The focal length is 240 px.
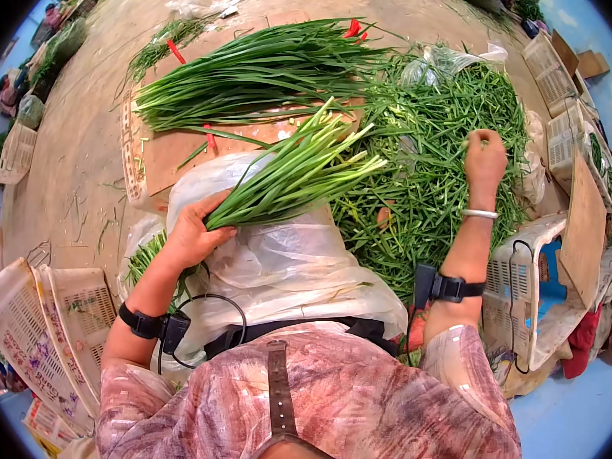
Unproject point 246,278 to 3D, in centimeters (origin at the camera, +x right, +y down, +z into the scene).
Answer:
(-9.5, 7.8, 36.0)

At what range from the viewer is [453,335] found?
228 mm

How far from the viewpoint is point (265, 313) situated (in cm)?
34.5

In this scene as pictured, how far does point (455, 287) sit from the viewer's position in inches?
10.92

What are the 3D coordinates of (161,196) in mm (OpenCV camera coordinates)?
(-330, -76, 461)

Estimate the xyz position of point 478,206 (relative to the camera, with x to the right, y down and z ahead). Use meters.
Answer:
(0.246, -0.034, 0.268)

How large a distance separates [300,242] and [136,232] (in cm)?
77.7

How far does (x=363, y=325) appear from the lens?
36.0cm

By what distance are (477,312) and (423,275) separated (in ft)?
0.354

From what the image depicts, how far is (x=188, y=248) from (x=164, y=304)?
94 mm

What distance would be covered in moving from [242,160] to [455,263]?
14.43 inches

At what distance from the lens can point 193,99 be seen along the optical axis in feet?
1.206

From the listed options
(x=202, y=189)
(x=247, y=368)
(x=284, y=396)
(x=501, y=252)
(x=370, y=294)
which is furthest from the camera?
(x=501, y=252)

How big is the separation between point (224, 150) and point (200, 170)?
0.247ft

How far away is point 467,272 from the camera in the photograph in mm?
270

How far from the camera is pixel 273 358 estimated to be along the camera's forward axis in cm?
22.2

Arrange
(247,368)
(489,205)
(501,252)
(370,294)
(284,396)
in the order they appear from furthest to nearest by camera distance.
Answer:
(501,252), (370,294), (489,205), (247,368), (284,396)

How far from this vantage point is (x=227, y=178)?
34.8 centimetres

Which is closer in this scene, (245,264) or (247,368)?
(247,368)

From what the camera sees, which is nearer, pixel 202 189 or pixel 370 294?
pixel 202 189

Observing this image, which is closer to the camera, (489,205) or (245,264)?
(489,205)

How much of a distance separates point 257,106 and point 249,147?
0.088 m

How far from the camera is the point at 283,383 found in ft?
0.623
